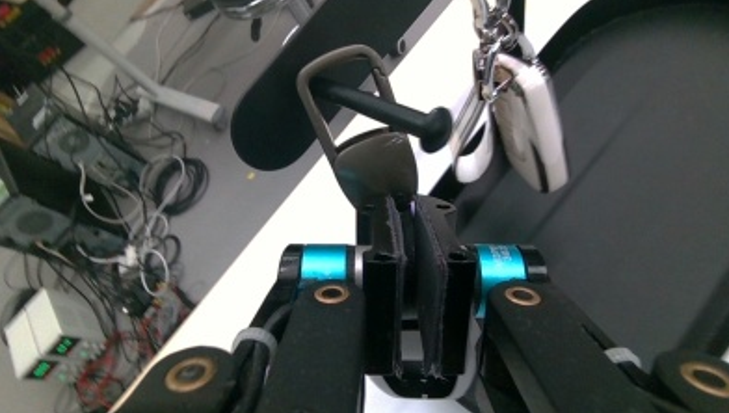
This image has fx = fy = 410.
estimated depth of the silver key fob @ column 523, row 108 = 15.5 cm.
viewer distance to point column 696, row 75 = 24.5 cm.
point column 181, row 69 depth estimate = 162.0 cm.
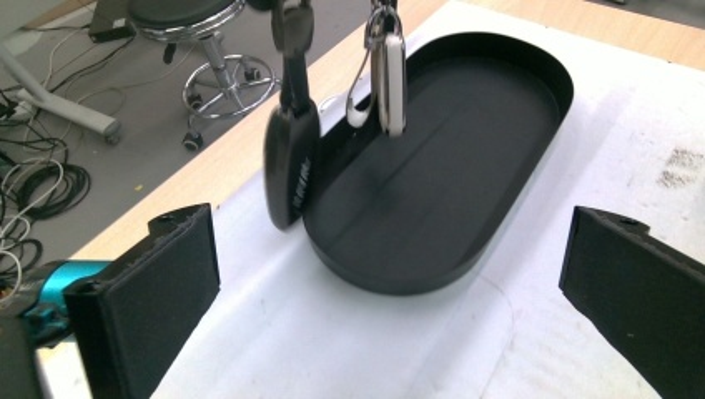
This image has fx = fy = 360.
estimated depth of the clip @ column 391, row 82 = 24.1 cm.
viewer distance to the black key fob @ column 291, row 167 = 24.4 cm.
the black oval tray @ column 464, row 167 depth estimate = 31.1 cm.
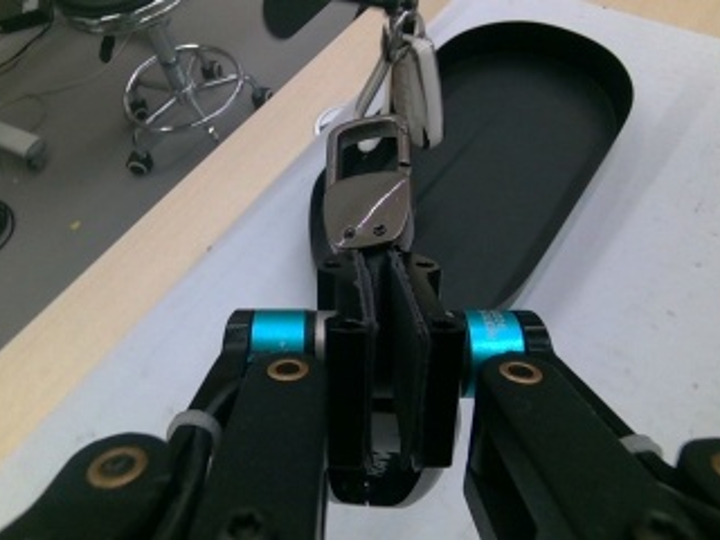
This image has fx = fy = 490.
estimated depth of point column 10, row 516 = 26.9 cm.
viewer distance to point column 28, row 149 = 121.4 cm.
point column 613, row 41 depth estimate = 43.7 cm.
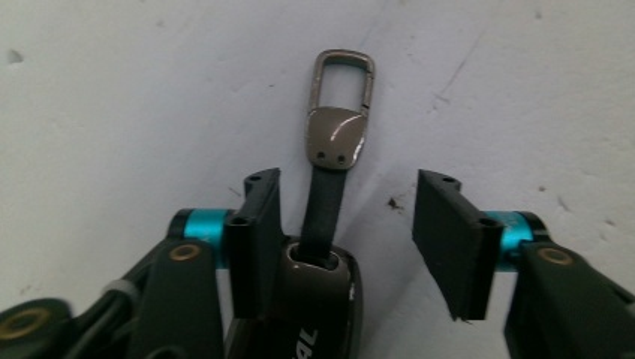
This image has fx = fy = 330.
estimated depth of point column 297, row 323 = 9.8 cm.
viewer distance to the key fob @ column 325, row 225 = 10.5 cm.
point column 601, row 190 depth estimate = 11.3 cm.
